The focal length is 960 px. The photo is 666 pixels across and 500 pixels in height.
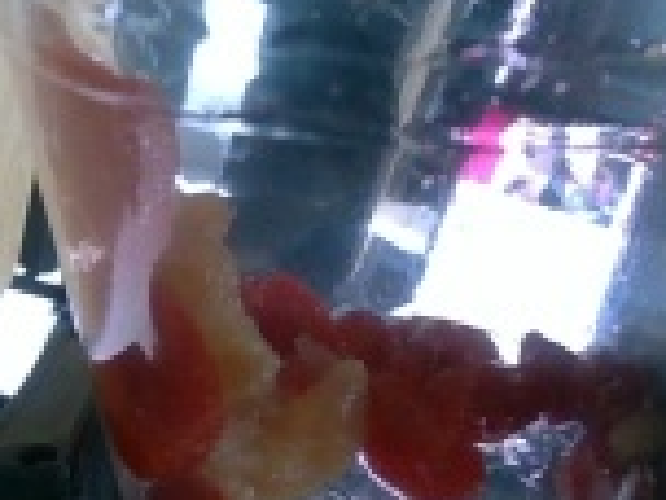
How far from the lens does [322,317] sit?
0.063 meters

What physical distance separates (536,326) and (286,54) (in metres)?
0.024

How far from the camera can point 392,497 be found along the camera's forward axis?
69 mm

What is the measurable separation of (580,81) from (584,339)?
0.059ft

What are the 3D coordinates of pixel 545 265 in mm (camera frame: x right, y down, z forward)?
(13, 1, 62)

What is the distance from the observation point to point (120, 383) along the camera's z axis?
0.236 ft

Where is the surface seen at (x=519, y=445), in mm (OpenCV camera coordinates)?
(13, 14, 67)

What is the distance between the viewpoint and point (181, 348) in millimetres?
66

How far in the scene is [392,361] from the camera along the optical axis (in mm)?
64

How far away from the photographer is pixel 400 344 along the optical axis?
2.50 inches

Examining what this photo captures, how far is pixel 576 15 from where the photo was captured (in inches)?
2.13

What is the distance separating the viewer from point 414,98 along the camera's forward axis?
56 millimetres

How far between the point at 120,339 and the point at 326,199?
2.0 centimetres

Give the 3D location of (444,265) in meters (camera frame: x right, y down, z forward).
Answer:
(0.007, 0.001, 0.061)

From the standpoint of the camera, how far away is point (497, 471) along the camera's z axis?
68 mm
